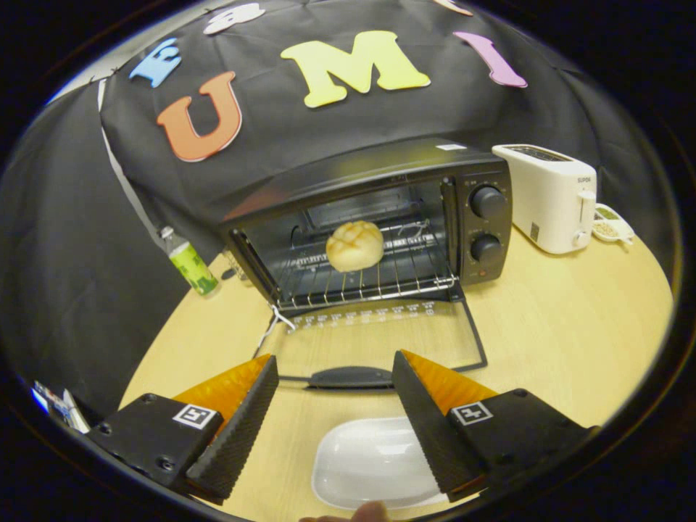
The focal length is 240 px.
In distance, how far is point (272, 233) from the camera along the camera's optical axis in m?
0.34

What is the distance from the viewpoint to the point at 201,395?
0.252ft

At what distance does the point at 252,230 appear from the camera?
0.924 feet

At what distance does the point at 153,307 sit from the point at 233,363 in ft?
1.94

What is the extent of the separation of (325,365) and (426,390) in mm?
198

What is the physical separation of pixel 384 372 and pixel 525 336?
17.7 cm

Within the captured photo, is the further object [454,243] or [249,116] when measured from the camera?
[249,116]

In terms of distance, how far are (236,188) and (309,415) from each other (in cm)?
64.6

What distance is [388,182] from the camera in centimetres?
20.8

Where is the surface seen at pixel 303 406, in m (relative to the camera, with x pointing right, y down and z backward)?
(-0.048, 0.187, -0.215)

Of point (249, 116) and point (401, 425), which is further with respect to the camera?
point (249, 116)

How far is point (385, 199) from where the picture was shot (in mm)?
448

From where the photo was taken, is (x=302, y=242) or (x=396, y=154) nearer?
(x=396, y=154)

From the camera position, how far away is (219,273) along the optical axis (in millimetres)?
573

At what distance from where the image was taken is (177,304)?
70.9 centimetres

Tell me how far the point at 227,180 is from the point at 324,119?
33.2 cm

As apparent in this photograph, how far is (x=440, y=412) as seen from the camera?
0.07 metres

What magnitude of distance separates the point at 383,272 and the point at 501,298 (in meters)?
0.17

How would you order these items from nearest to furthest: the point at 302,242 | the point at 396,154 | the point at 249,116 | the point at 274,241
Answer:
the point at 396,154 → the point at 274,241 → the point at 302,242 → the point at 249,116

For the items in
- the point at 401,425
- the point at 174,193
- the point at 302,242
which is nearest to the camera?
the point at 401,425

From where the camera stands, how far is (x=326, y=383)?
0.19m

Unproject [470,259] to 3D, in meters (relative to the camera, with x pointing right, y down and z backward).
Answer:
(0.146, -0.003, -0.257)

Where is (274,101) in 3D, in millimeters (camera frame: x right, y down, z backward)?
(-186, -492, -471)
